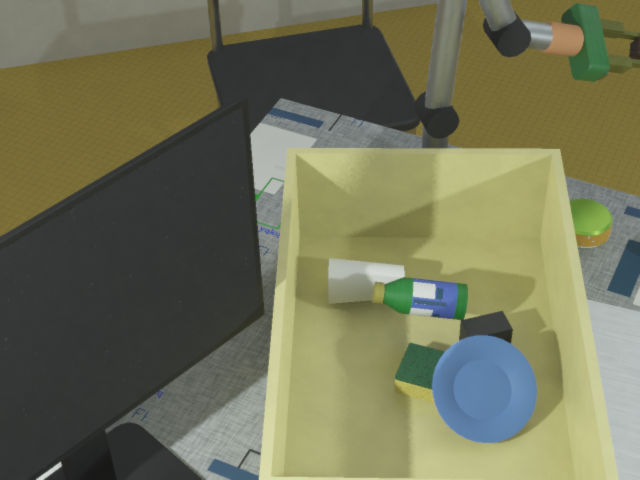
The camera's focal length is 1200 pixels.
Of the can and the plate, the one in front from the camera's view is the plate.
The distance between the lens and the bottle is 1.7m.
